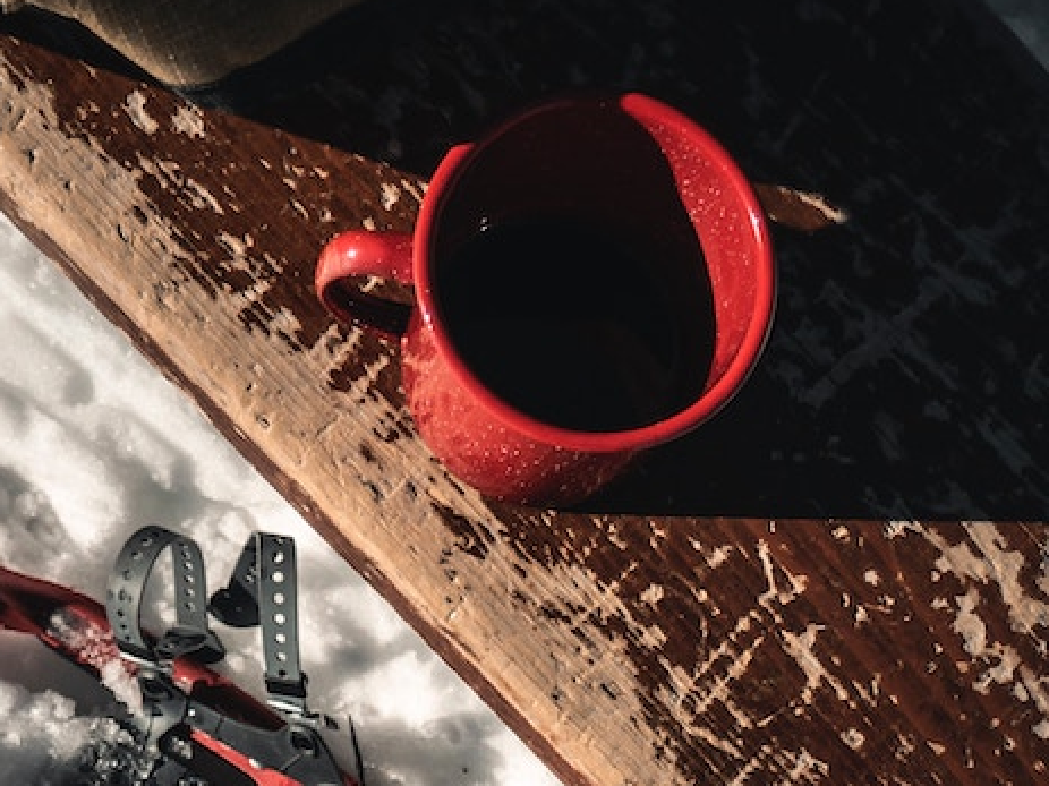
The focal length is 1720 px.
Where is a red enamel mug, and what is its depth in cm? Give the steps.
Pixel: (569, 293)
Edges: (406, 388), (751, 189)
Apparent size = sqrt((751 - 406)^2 + (388 - 189)^2) = 398 px
True size: about 9.3 cm
Depth = focal length * true size / apparent size = 1720 * 9.3 / 398 = 40.2 cm
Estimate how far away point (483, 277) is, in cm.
41.3
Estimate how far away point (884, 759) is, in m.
0.458
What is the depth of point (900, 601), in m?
0.457
